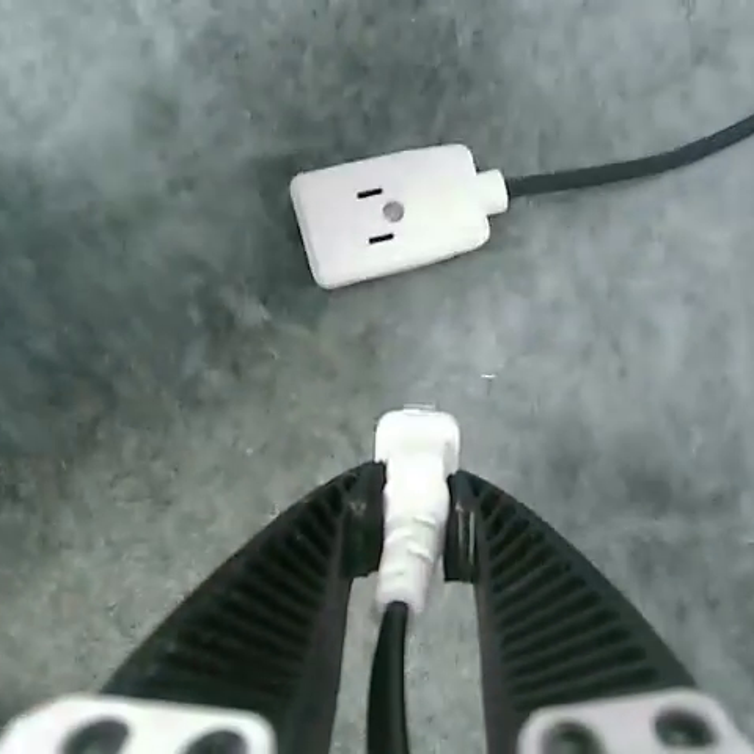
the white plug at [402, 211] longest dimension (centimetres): 5.7
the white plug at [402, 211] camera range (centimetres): 18.9
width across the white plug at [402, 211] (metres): 0.030
